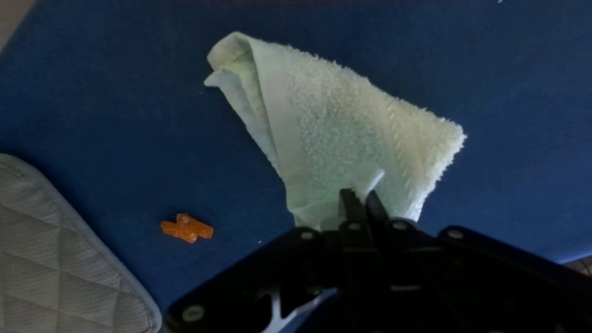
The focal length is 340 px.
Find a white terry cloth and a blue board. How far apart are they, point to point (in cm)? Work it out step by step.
White terry cloth: pixel (338, 133), depth ≈ 18.4 cm
Blue board: pixel (134, 138), depth ≈ 24.6 cm
Gap across the image ≈ 14.0 cm
Depth gap = 24.6 - 18.4 = 6.2 cm
Distance = √(gap across the image² + depth gap²) = √(14.0² + 6.2²) = 15.3 cm
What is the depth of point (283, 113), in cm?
18.8
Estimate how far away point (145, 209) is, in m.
0.274
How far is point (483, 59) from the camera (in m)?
0.201
